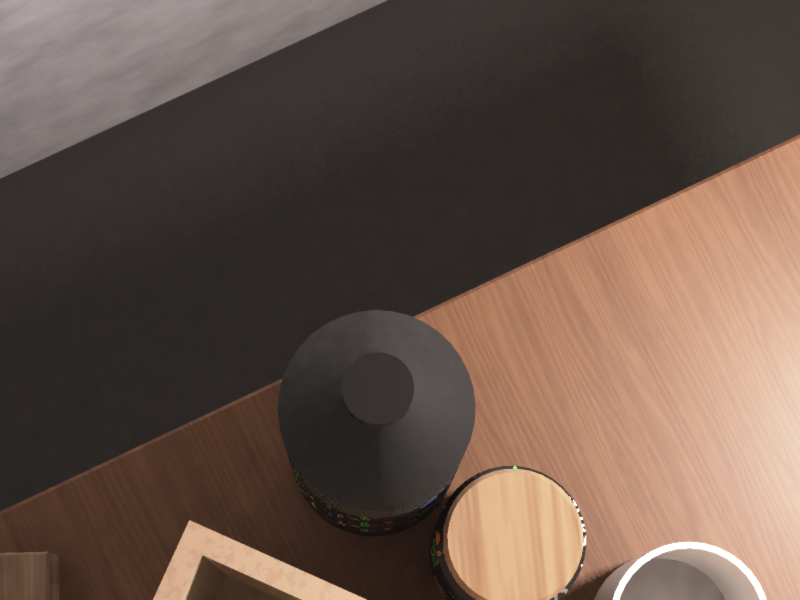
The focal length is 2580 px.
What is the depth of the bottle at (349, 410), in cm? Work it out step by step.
Physical size ~ 8.7 cm
Edge pixels: (282, 381), (461, 460)
Apparent size = sqrt((461 - 282)**2 + (460 - 381)**2) = 196 px
Distance from the camera = focal length * physical size / apparent size = 2580 * 8.7 / 196 = 114.5 cm
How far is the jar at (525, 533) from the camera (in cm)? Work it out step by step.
Physical size ~ 7.4 cm
Edge pixels: (433, 533), (585, 533)
Apparent size = 585 - 433 = 152 px
Distance from the camera = focal length * physical size / apparent size = 2580 * 7.4 / 152 = 125.6 cm
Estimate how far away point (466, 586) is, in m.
1.220
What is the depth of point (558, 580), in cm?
122.0
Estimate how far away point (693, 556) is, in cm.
131.4
